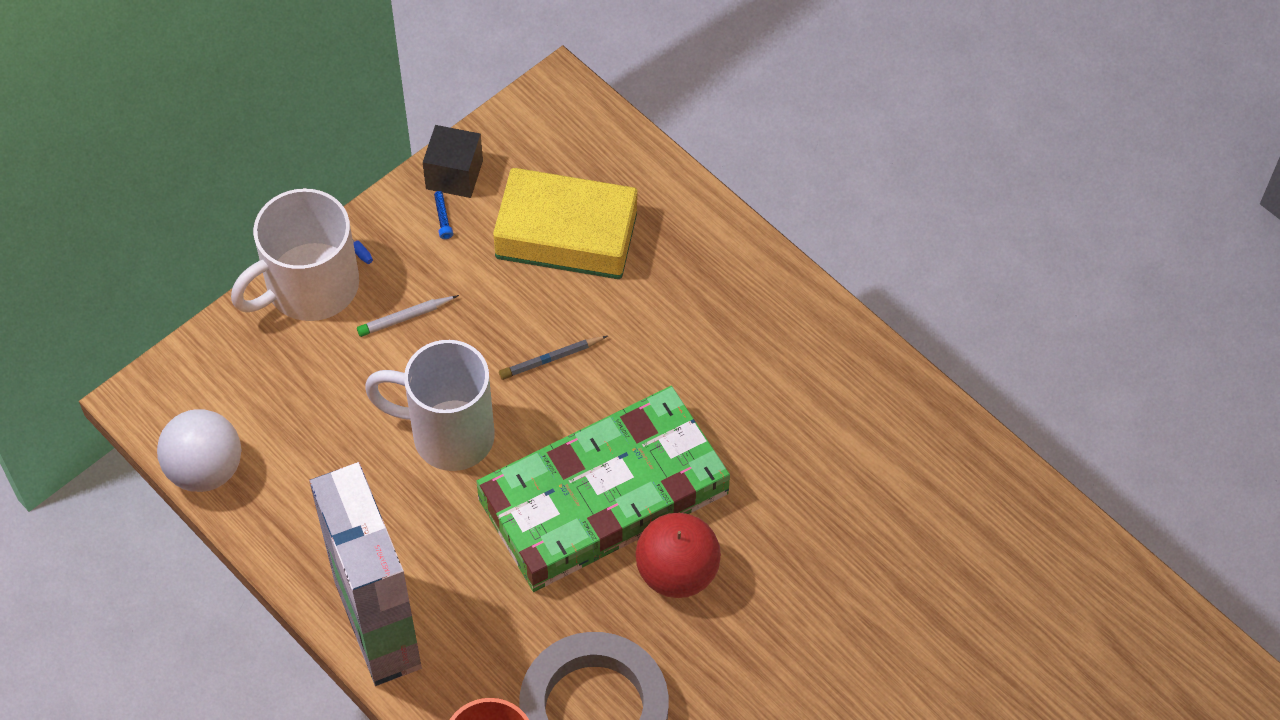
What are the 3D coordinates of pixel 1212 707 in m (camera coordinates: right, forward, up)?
(0.445, 1.798, -0.270)

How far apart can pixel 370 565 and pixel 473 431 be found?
225 mm

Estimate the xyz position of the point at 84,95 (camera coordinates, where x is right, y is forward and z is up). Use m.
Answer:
(-0.512, 2.135, 0.244)

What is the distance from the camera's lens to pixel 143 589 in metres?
2.502

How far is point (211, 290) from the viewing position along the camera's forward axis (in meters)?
2.517

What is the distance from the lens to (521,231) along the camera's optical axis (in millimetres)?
1970

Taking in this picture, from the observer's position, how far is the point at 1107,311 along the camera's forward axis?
8.826ft

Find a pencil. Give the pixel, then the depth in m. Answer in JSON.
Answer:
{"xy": [548, 357], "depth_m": 1.942}

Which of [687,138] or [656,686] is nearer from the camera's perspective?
[656,686]

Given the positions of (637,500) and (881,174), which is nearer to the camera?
(637,500)

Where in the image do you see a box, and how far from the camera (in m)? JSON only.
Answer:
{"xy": [367, 573], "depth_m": 1.652}

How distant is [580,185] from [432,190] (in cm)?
13.8

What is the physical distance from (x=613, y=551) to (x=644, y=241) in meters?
0.299

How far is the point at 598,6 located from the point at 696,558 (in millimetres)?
1268

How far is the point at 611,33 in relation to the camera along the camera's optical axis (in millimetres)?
2889

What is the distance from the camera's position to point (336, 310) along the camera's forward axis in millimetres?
1967

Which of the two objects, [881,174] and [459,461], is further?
[881,174]

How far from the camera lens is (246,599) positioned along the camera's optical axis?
8.194 feet

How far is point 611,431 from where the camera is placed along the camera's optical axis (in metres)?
1.876
